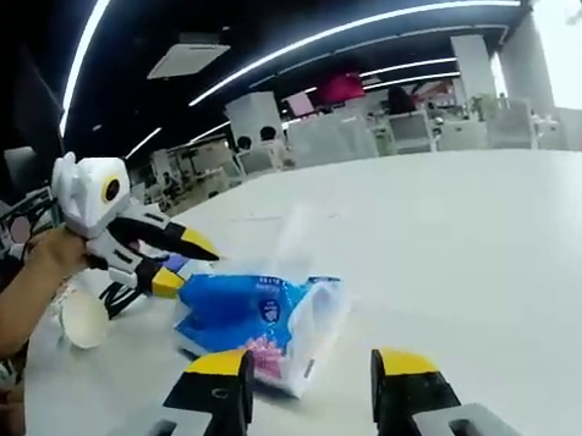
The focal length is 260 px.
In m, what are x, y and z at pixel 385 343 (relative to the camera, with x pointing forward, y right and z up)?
(0.161, 0.067, -0.089)

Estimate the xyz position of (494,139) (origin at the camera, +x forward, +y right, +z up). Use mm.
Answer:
(1733, 1804, 753)

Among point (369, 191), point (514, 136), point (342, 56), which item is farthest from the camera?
point (342, 56)

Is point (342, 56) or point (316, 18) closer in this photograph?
point (316, 18)

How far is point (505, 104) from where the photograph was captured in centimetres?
156.1

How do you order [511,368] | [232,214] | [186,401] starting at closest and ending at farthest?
1. [186,401]
2. [511,368]
3. [232,214]

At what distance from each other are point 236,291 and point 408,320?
0.131m

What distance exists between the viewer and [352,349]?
16.5 cm

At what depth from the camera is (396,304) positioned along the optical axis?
7.71 inches

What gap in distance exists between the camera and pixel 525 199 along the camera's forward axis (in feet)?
0.927

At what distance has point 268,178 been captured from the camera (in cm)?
114.9

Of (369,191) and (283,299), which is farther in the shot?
(369,191)

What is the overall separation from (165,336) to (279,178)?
877 millimetres

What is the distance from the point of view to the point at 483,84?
141.91 inches

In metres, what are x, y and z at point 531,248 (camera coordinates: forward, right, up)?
(0.184, 0.251, -0.027)

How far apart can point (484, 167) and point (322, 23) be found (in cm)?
399.3

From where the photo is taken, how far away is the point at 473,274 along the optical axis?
19.2cm

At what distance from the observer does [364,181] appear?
63.1 centimetres

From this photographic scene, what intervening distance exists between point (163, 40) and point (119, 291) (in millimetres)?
3561

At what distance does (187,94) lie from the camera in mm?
4658

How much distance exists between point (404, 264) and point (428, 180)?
1.100 feet

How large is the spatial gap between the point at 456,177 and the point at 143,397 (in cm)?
61.9

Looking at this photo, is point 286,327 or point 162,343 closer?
point 286,327
